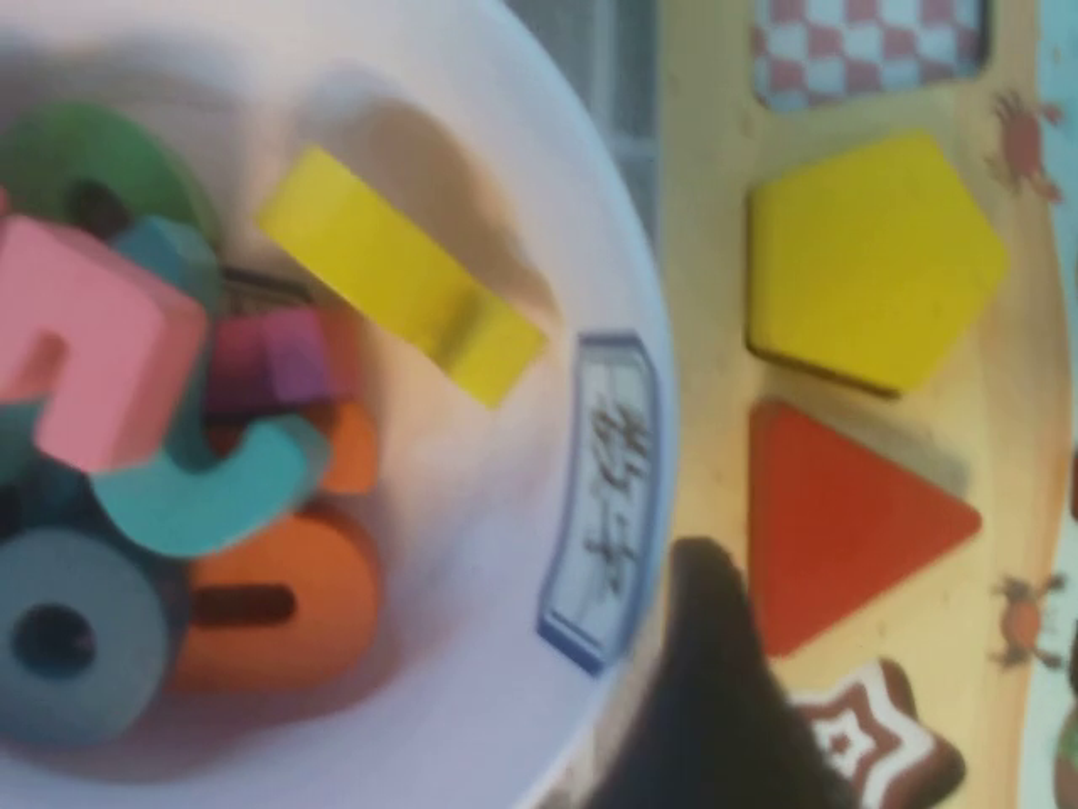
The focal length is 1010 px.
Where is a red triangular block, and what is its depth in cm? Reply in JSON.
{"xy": [834, 523], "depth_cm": 14.9}
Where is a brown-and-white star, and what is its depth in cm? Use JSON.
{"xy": [875, 749], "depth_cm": 16.0}
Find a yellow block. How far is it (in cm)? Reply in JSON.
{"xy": [400, 275], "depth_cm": 12.8}
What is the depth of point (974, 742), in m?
0.159
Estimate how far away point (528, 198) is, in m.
0.128
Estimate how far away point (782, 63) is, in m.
0.150
